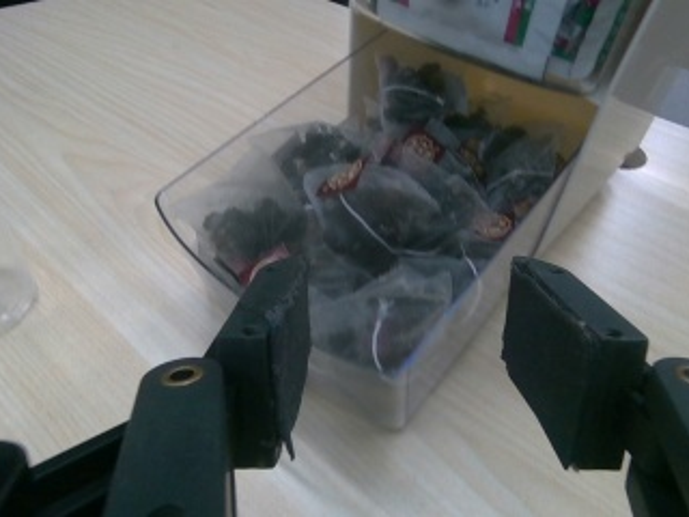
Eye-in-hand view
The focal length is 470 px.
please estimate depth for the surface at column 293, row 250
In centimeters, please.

It's about 18.3 cm away.

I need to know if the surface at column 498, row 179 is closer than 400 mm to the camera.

Yes.

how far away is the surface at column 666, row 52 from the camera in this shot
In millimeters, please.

Close to 191 mm.

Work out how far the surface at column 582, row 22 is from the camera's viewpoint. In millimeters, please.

Looks like 156 mm.

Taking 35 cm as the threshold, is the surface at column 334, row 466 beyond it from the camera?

No.

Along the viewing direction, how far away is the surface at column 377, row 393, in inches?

It's 6.1 in away.

